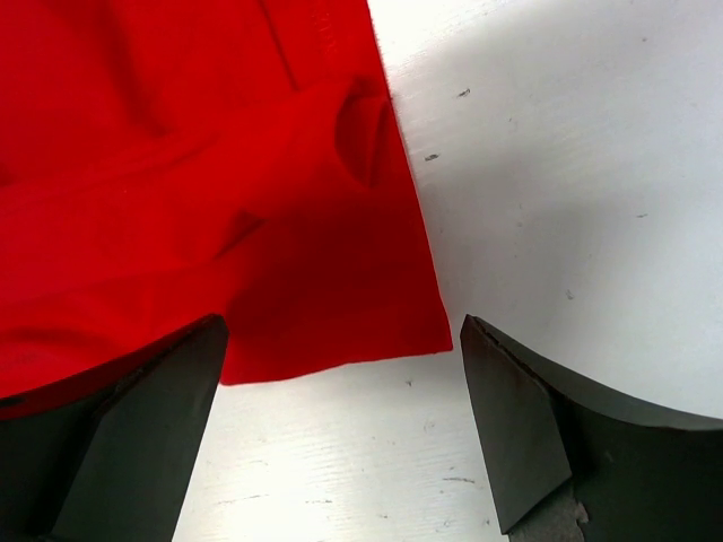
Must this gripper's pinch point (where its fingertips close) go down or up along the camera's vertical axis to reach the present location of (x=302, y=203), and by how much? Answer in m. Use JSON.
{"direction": "up", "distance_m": 0.043}

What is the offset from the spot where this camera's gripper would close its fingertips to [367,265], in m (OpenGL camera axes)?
(0.009, 0.021, -0.019)

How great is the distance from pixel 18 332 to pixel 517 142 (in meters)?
0.23

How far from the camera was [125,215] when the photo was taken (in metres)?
0.17

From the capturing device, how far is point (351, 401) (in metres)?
0.20

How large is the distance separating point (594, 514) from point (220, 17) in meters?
0.15

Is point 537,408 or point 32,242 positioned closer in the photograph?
point 537,408

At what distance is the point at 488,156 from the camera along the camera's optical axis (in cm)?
14.6

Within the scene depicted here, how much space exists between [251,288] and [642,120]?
147mm

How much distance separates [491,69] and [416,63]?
0.076ft

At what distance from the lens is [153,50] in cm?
14.0

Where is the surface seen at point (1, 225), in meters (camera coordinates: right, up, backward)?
(-0.147, 0.021, -0.178)

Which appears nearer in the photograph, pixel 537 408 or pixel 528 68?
pixel 537 408

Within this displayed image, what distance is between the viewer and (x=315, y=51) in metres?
0.14

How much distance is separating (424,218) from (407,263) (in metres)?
0.02

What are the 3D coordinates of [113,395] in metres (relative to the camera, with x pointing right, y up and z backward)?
(-0.047, -0.022, -0.083)

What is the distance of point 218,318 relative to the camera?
14.4 centimetres

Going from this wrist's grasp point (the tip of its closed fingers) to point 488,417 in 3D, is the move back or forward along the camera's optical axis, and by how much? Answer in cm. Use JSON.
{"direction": "back", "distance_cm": 2.9}

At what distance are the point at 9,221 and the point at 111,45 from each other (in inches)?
3.49

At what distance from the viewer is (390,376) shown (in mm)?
195

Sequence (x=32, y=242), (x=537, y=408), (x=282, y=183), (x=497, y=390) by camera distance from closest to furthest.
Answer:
(x=537, y=408)
(x=497, y=390)
(x=282, y=183)
(x=32, y=242)

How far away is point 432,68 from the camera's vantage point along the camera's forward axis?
0.14 meters

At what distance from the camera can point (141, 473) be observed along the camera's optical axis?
9.3 cm

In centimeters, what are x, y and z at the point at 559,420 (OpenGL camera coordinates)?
(3.5, -2.5, -7.8)

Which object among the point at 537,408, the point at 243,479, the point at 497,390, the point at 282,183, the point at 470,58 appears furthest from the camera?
the point at 243,479

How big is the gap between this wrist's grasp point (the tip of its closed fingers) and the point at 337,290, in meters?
0.03

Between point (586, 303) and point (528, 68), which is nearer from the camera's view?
point (528, 68)
